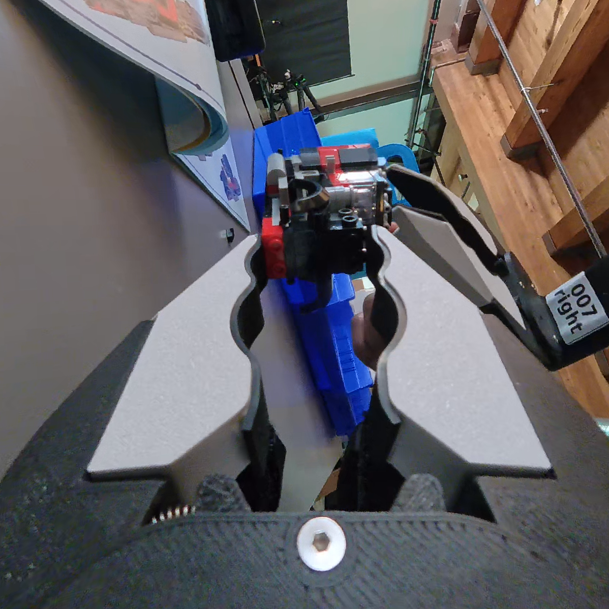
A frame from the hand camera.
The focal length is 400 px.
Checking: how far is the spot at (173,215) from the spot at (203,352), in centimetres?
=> Best guess: 13.8 centimetres.
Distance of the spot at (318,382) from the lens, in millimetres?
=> Around 728 millimetres.
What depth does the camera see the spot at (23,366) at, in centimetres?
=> It's 9.2 centimetres away.
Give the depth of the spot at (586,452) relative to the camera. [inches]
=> Close to 2.6 inches.
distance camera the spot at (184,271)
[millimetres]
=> It's roughly 201 millimetres from the lens.
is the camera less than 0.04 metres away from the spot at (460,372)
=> no
